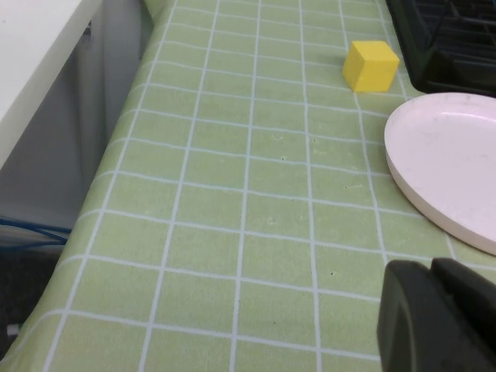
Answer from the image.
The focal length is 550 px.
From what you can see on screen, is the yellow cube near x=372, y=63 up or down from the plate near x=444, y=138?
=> Up
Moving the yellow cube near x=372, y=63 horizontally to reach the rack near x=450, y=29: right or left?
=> Right
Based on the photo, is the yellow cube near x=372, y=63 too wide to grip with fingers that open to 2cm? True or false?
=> True
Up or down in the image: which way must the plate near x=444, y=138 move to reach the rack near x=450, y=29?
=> Up
